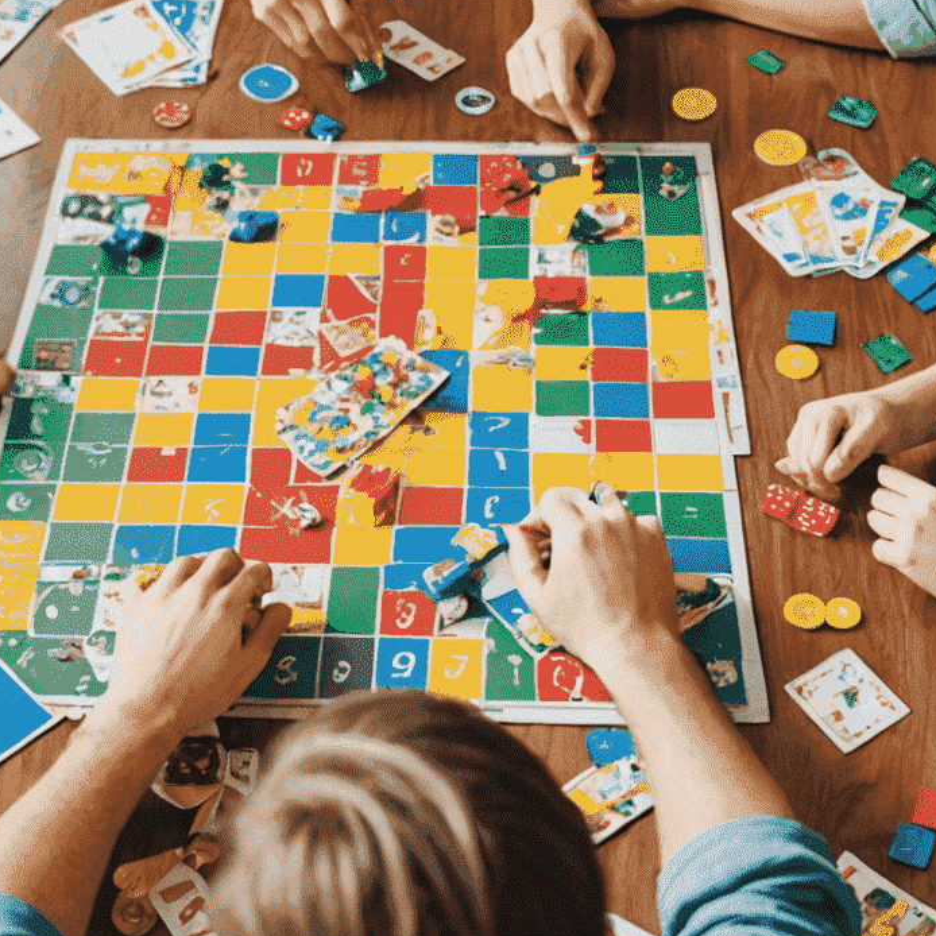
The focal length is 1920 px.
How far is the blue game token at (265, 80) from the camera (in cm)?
169.1
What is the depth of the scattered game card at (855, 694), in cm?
121.3
